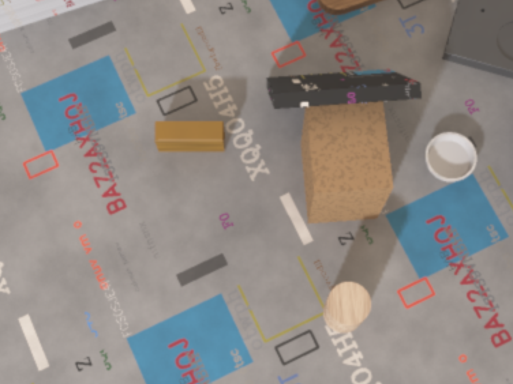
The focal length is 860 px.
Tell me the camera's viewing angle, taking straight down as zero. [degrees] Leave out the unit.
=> 15
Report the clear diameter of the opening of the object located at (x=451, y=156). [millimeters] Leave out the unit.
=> 49
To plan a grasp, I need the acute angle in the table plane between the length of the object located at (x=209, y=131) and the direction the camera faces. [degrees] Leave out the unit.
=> 88
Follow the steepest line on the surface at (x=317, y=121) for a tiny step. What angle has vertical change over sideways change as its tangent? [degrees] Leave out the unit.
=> 0
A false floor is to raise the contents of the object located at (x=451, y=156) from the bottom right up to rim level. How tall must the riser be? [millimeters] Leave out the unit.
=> 12
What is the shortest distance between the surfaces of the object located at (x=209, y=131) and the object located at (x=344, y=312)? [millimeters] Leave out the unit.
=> 190
